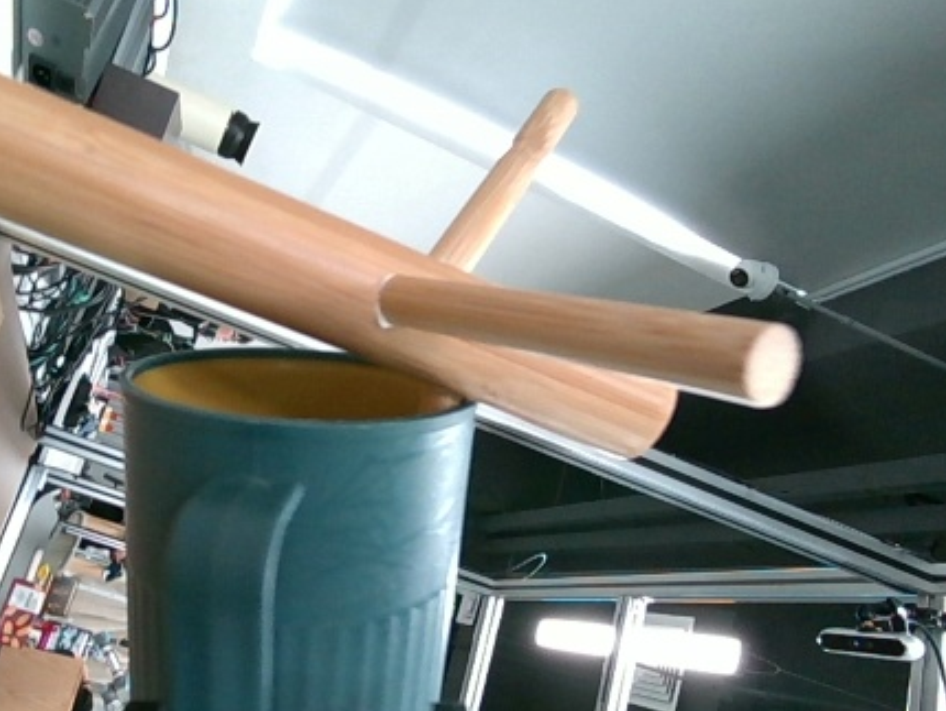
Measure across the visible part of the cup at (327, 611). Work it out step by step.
Actual span ≈ 5.8 cm
Edge pixels: (130, 615), (447, 609)
Span in the image = √((447 - 130)² + (615 - 609)²) = 317 px
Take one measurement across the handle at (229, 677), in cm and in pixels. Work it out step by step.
Actual span ≈ 1.7 cm
Edge pixels: (168, 671), (271, 681)
Span in the image = √((271 - 168)² + (681 - 671)²) = 103 px
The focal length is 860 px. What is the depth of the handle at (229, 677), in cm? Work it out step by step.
Distance from the camera = focal length × actual span / span in the image = 860 × 1.7 / 103 = 14.2 cm
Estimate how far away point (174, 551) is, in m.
0.136
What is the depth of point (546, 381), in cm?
17.2
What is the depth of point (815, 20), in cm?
260.4
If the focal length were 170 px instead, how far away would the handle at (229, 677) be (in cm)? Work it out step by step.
Distance from the camera = focal length × actual span / span in the image = 170 × 1.7 / 103 = 2.8 cm
